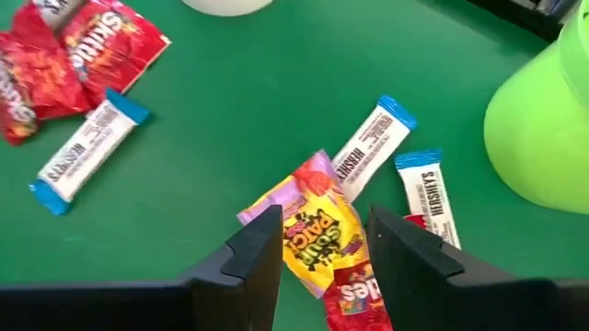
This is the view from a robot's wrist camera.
In the wrist camera view, aligning the jaws with the yellow packet at (316, 232) takes a move of 0.0 in left and 2.1 in down.
Depth-wise, along the approach, the yellow packet at (316, 232) lies in front of the fingers by 2.8 in.
